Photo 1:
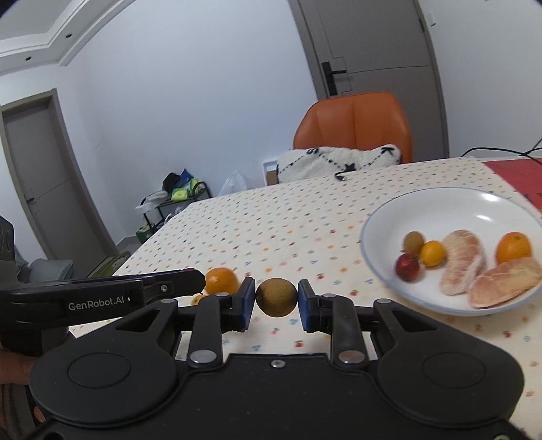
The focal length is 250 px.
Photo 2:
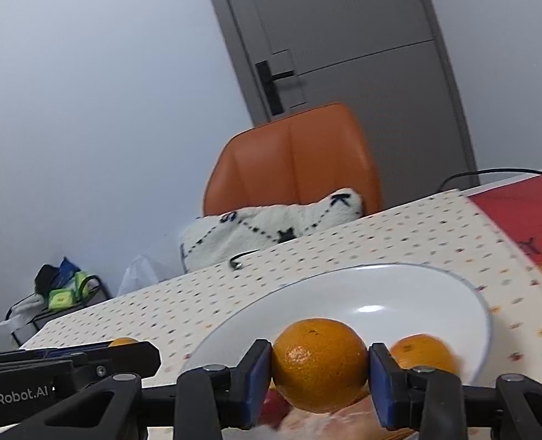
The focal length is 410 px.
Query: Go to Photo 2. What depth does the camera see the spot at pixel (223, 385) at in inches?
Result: 3.8
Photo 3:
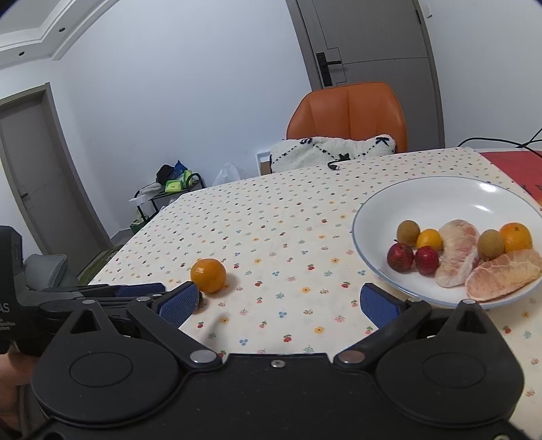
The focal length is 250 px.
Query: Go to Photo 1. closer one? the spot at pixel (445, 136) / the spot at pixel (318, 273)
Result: spot at pixel (318, 273)
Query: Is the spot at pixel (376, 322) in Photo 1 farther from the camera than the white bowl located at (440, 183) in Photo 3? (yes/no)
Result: no
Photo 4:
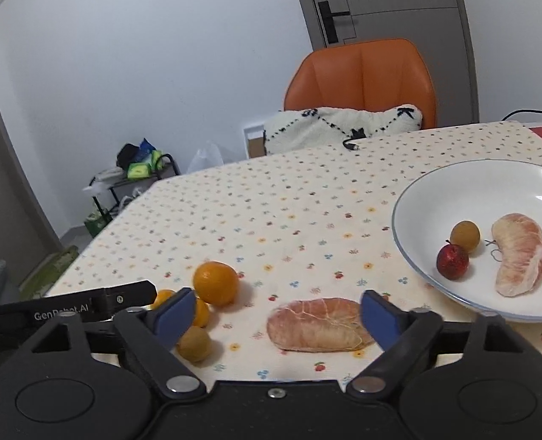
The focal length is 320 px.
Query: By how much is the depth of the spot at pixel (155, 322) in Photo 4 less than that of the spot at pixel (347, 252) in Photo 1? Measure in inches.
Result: 7.6
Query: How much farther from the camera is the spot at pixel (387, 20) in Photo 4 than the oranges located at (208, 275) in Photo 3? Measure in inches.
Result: 41.6
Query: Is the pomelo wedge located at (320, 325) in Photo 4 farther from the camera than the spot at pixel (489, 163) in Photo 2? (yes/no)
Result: no
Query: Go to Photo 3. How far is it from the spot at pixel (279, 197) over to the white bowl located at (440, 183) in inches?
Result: 10.3
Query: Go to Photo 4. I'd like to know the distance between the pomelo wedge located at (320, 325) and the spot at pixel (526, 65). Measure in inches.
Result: 52.6
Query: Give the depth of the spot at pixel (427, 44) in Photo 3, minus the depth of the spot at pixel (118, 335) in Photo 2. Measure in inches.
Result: 24.7
